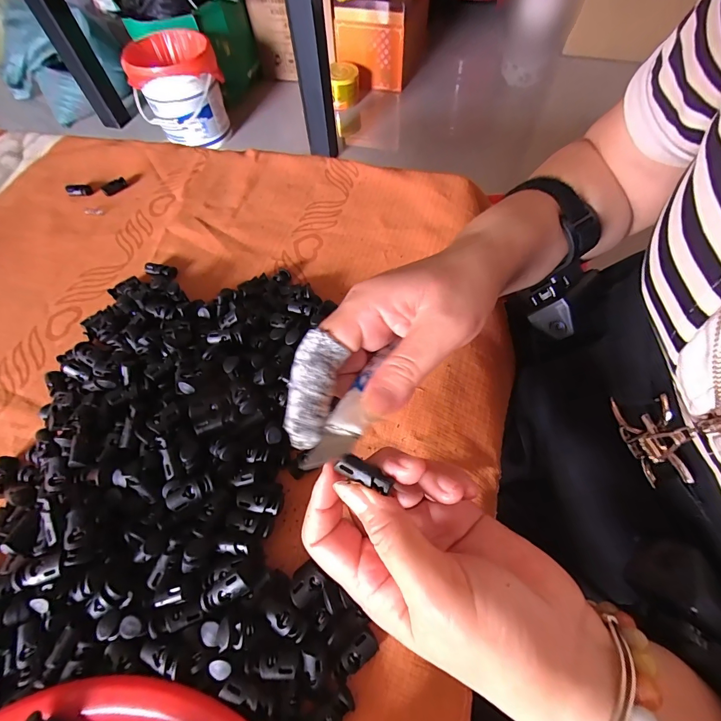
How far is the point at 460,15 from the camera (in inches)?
63.82

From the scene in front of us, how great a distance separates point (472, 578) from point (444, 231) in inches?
11.92

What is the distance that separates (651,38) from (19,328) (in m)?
2.177

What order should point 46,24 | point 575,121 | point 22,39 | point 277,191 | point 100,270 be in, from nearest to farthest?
point 100,270 < point 277,191 < point 46,24 < point 22,39 < point 575,121

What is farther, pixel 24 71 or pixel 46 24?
pixel 24 71

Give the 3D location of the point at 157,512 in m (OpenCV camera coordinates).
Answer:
(-0.123, 0.092, 0.221)

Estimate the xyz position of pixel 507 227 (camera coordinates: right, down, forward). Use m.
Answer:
(0.084, -0.076, 0.208)

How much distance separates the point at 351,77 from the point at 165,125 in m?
0.678

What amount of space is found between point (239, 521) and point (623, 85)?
2136 mm

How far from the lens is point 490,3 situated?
1676 mm

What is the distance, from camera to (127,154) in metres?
0.430

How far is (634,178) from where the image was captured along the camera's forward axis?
256mm

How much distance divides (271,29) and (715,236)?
5.677 ft

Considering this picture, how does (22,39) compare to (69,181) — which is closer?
(69,181)

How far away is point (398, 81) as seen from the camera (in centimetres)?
144.0

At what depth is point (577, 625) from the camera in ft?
0.478

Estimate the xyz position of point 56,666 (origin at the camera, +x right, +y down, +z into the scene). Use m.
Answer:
(-0.152, 0.153, 0.182)

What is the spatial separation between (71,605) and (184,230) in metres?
0.315

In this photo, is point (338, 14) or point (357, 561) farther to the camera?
point (338, 14)

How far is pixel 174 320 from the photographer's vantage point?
290 millimetres

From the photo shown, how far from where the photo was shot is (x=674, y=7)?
1.338 meters

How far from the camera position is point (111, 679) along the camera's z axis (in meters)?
0.179

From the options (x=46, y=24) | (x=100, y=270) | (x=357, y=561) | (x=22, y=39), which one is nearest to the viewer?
(x=357, y=561)
